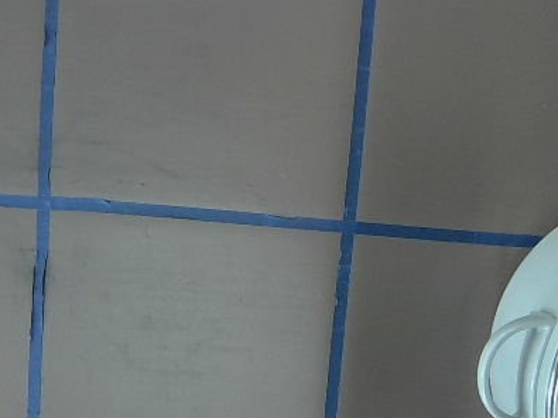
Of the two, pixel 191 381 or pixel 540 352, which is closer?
pixel 540 352

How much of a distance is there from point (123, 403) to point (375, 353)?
20.7 centimetres

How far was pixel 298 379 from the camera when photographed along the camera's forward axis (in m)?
0.520

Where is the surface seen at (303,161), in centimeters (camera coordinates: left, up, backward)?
(-1.9, 3.7, -50.6)

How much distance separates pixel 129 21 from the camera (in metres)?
0.504

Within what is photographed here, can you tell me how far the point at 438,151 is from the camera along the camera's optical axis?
501 mm

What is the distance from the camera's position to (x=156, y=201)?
514mm

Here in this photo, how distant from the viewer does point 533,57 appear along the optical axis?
0.492m

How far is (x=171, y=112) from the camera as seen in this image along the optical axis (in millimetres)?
508

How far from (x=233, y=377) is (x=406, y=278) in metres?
0.158

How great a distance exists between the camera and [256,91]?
1.652 ft

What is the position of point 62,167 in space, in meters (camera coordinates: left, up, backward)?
(0.169, 0.033, -0.515)

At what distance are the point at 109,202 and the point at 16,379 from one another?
165 millimetres

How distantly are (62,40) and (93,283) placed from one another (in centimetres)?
19.1

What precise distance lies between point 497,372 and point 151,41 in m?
0.346

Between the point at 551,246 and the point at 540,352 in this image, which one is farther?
the point at 551,246

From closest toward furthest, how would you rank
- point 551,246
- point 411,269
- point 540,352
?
point 540,352, point 551,246, point 411,269

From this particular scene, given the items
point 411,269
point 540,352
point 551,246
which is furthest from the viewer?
point 411,269

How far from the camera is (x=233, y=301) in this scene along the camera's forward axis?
0.517m

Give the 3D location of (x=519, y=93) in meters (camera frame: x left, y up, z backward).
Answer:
(-0.182, 0.087, -0.495)

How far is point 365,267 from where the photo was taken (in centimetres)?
51.0

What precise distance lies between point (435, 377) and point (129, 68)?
0.341 m
